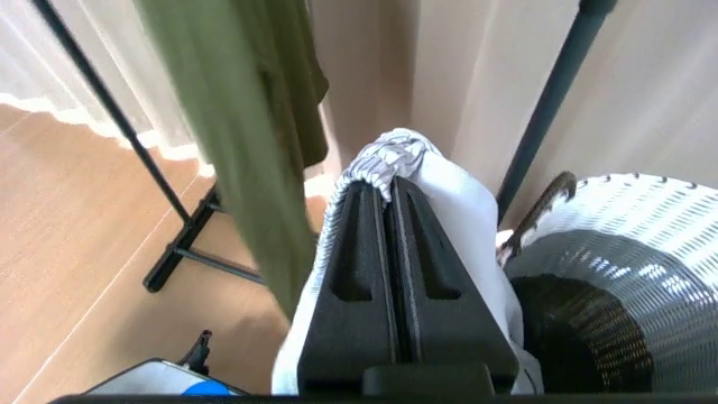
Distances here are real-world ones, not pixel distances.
The distance separating point (242, 375) and point (423, 55) is roughly 751 mm.
The picture puts point (516, 34) at a depth of 555 mm.
Point (423, 55) is at a depth of 628 mm.
From the viewpoint of this photo, point (155, 196) is 1063 mm away.
Compared with point (456, 69), point (242, 375) is farther from the lens by 162 mm.
The distance of point (444, 53) from point (155, 196) is about 898 mm.
The distance from the camera to point (100, 334) is 857 mm.
